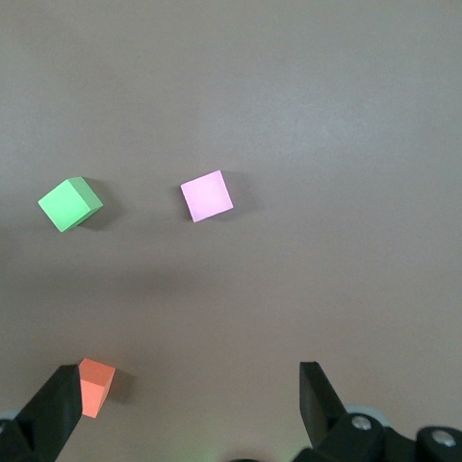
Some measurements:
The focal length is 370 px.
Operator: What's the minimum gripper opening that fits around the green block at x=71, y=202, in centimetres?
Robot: ~7.7 cm
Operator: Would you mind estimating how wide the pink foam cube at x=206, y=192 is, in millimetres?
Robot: ~63 mm
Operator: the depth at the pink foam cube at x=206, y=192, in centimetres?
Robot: ~55.1 cm
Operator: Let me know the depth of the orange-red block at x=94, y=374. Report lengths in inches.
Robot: ~25.1 in
